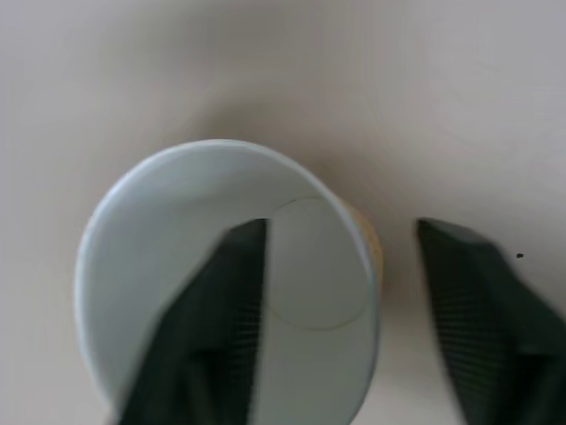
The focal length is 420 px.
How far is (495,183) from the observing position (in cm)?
15.1

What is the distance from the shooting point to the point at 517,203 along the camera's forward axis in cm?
14.9

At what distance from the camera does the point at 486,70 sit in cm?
15.0

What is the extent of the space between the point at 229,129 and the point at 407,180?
0.078m

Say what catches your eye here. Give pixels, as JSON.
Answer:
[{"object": "cup", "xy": [170, 220]}]

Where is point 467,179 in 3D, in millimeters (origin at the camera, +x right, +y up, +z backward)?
(69, 12, -153)

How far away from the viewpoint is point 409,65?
15.8 cm

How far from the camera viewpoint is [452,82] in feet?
0.504

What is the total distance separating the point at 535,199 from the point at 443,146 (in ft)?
0.124

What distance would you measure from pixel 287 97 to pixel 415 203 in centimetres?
6.8

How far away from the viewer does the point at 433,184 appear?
0.156m

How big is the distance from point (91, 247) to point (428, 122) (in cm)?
12.3

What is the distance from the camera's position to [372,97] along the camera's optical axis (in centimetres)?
16.2

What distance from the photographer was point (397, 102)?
0.524 ft

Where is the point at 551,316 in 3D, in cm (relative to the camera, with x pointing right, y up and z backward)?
(4.5, -1.7, -6.8)
